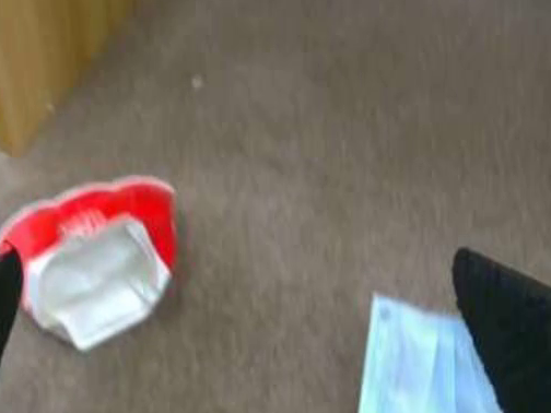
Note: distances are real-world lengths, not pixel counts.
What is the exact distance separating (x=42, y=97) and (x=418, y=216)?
1.263 feet

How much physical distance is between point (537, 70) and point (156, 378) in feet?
1.66

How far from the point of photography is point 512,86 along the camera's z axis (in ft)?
2.08

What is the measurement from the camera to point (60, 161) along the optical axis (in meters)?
0.51

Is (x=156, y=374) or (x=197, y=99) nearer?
(x=156, y=374)

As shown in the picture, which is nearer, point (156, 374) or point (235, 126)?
point (156, 374)

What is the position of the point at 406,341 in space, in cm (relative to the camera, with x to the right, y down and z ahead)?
(8.7, 6.9, 37.2)

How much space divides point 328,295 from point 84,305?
0.20m

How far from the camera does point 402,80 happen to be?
2.063 feet

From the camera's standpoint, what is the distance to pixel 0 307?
4.08 inches

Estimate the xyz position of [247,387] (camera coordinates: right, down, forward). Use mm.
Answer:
(-21, 101, 390)

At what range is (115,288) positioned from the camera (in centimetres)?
38.9

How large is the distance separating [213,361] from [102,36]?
37.4 cm

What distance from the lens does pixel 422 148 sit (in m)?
0.56

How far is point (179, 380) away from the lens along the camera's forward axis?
0.39 metres

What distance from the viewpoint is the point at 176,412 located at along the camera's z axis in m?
0.37

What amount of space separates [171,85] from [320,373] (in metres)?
0.31

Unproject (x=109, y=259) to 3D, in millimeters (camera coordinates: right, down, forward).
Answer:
(-121, 29, 377)

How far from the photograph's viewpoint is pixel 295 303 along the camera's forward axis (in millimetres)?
439

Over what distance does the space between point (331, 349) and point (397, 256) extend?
0.325 ft

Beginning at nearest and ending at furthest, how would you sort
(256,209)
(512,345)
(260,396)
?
(512,345), (260,396), (256,209)

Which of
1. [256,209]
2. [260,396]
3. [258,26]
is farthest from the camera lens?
[258,26]

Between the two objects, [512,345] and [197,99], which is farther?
[197,99]
